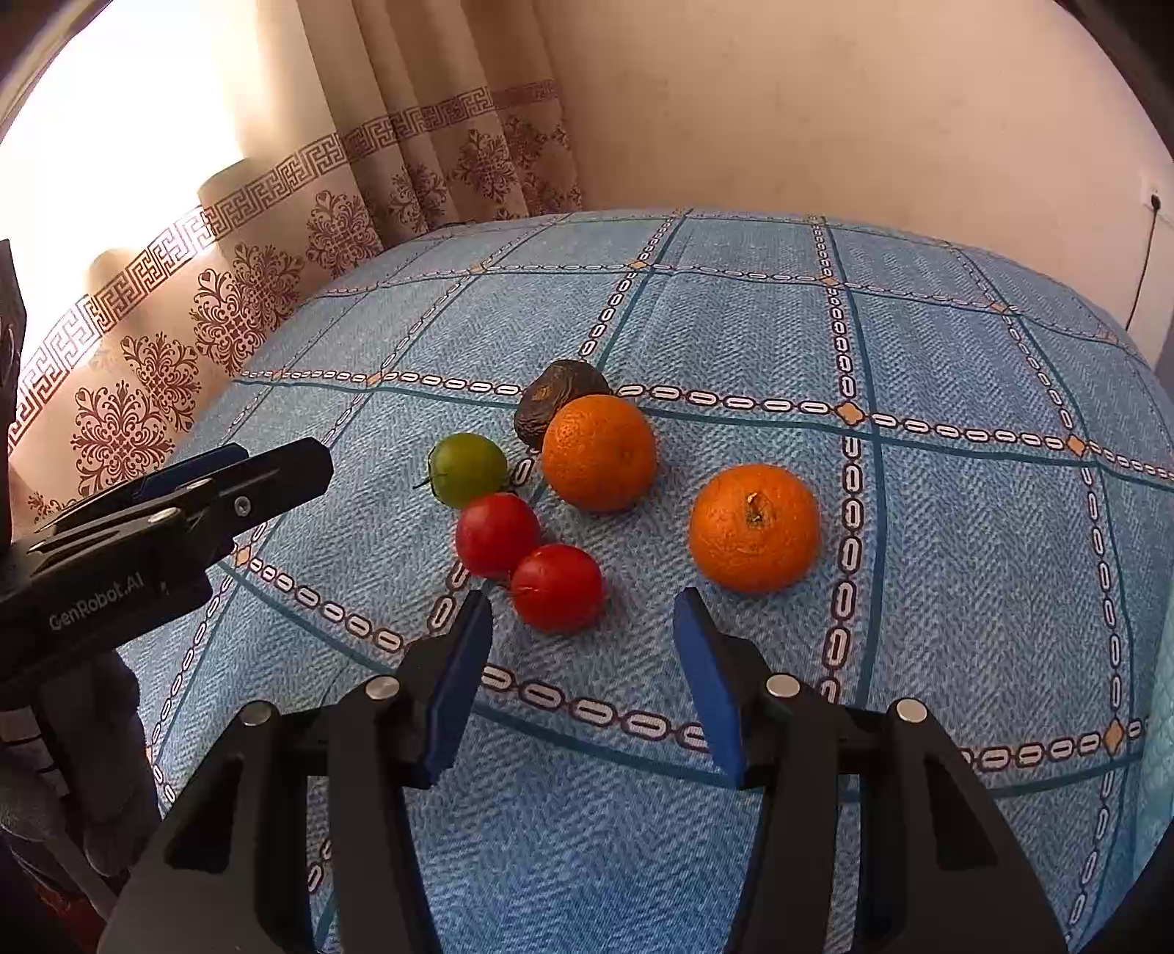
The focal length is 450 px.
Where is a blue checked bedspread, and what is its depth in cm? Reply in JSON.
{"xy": [580, 740], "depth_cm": 11.2}
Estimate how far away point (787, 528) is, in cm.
11.0
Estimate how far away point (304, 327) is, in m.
0.34
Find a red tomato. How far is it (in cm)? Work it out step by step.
Pixel: (556, 588)
Edges: (513, 603), (600, 574)
Apparent size = √((600 - 513)² + (603 - 574)²) = 92 px
True size ≈ 2.6 cm
Depth = focal length × true size / apparent size = 450 × 2.6 / 92 = 12.7 cm
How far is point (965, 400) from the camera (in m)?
0.15
